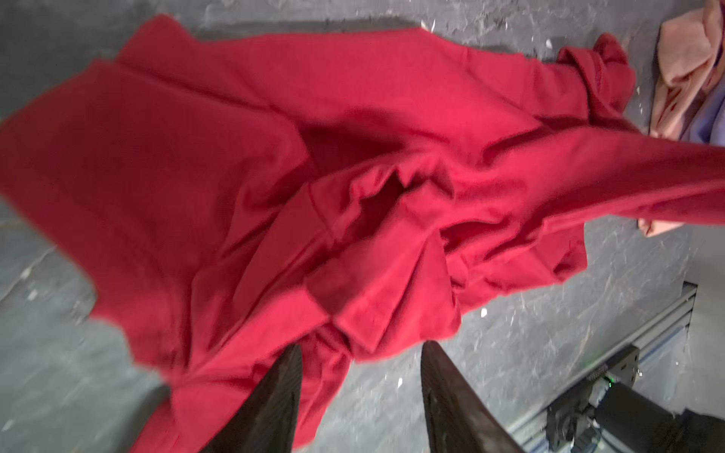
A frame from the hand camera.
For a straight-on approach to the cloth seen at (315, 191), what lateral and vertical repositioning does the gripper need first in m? Left: 0.021 m; up: 0.042 m
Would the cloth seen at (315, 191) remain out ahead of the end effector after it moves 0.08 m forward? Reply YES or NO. NO
